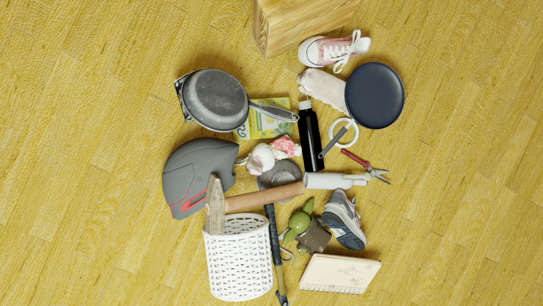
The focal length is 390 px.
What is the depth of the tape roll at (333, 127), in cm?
120.7
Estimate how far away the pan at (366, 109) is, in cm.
113.8
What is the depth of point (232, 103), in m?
1.008
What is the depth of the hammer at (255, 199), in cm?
105.7
